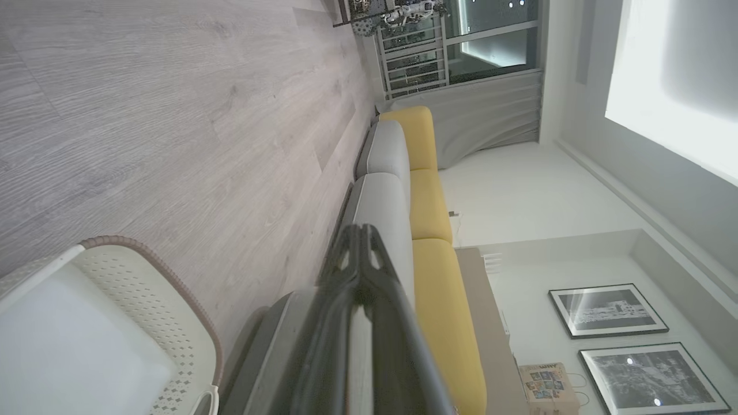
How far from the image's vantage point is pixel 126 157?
1.583ft

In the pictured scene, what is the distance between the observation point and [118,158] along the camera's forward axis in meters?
0.469

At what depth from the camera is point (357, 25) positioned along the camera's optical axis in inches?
107.65

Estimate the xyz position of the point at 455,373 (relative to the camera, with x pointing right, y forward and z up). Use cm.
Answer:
(41.1, 128.5, -81.4)

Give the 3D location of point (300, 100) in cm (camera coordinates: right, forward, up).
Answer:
(-30.1, 127.7, 44.2)

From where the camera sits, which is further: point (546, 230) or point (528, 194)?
point (528, 194)

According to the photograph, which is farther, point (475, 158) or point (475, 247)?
point (475, 158)

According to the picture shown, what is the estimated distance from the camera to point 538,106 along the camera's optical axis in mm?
3635

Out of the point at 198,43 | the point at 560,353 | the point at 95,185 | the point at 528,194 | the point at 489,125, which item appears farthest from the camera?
the point at 489,125

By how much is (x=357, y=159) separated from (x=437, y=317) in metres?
1.250

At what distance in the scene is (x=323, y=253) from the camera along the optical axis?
1305 millimetres

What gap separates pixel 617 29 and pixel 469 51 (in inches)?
59.39

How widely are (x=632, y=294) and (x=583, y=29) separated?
2.934 meters

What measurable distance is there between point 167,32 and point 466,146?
3637mm

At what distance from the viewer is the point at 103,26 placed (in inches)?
18.30

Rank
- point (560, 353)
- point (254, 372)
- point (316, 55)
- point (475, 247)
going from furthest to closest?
point (475, 247)
point (560, 353)
point (316, 55)
point (254, 372)

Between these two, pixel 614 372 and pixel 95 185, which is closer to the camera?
pixel 95 185

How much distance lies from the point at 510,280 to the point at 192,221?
8.234 feet

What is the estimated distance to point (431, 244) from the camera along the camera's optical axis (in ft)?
6.856

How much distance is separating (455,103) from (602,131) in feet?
5.473

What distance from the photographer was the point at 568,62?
10.988 ft

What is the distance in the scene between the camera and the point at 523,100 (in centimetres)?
358.1

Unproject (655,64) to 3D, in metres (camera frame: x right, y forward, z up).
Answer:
(2.567, 2.360, 1.190)
